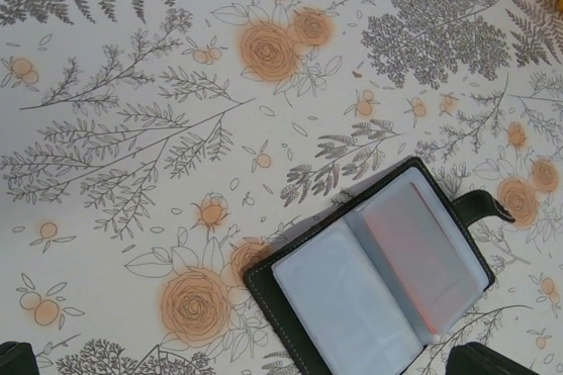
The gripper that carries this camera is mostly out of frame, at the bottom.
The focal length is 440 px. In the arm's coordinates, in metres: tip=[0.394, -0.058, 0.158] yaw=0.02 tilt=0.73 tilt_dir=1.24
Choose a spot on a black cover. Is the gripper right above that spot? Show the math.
Black cover: at (475, 205)
Where the gripper would land: (162, 338)
Gap right in the picture: about 0.213 m
Gap up in the picture: about 0.085 m
Picture right, in the arm's axes = (cos(yaw), sin(yaw)) = (cos(0.02), sin(0.02)) = (1.000, 0.020)
Picture up, in the arm's axes = (-sin(yaw), cos(yaw)) = (-0.020, 1.000)
Move = gap right * picture right + gap up * picture up = 0.213 * (1.000, 0.020) + 0.085 * (-0.020, 1.000) = (0.211, 0.089) m
New position = tip + move = (0.394, -0.058) + (0.211, 0.089) = (0.605, 0.031) m
Distance to move = sqrt(0.211^2 + 0.089^2) = 0.229 m
Lined up (within 0.02 m)? 0.229 >= 0.02, so no
